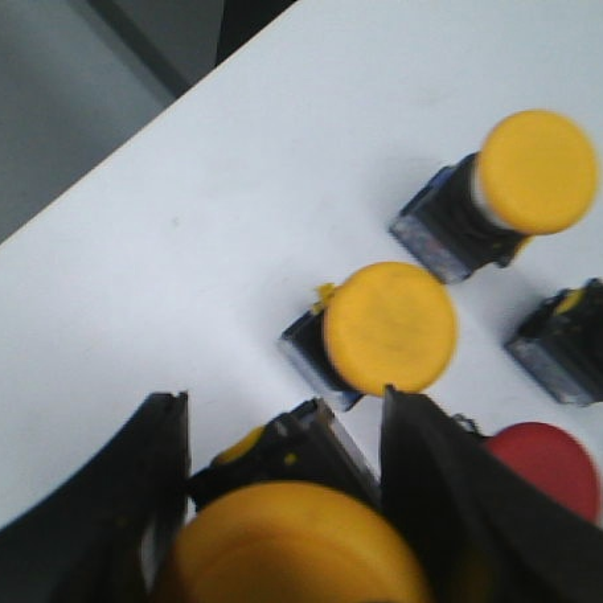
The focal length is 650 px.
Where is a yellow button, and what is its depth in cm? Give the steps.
Pixel: (536, 161)
Edges: (510, 116), (565, 227)
Apparent span = √((565 - 510)² + (227 - 116)²) = 124 px
Real span ≈ 3.6 cm
Depth = focal length · real span / apparent span = 650 · 3.6 / 124 = 18.9 cm
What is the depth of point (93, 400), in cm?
23.0
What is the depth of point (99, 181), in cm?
24.1
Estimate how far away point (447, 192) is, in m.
0.220
